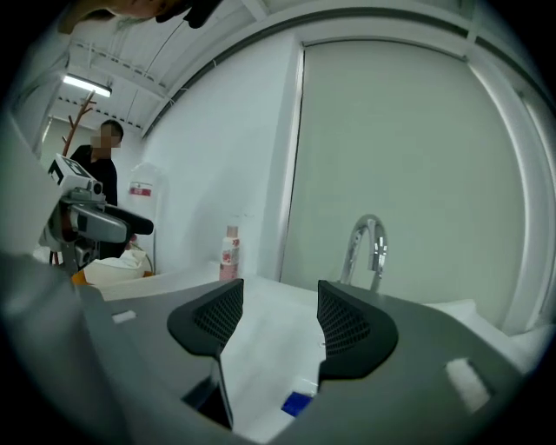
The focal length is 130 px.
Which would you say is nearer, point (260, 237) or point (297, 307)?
point (297, 307)

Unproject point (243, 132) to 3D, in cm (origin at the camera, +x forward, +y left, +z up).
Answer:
(49.5, 15.5, 37.0)

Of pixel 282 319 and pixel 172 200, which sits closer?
pixel 282 319

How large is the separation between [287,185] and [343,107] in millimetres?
476

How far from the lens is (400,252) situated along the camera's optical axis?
1.160ft

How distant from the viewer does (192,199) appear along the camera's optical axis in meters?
0.605

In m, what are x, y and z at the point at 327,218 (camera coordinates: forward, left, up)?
(0.472, -0.177, 0.000)

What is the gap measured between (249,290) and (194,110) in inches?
54.14

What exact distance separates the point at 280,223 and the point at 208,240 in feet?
1.026

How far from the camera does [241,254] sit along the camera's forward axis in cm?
43.8

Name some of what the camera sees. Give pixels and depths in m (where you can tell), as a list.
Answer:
- bottle (228, 254): 0.326 m
- faucet (380, 249): 0.133 m
- sink (260, 348)

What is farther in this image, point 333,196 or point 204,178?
point 204,178

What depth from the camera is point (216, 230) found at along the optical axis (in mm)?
500

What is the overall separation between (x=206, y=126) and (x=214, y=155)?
305 millimetres

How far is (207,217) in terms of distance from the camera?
53.5 centimetres

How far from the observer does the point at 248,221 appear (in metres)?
0.437

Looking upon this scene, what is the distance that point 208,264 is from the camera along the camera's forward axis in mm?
462

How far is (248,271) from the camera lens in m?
0.420
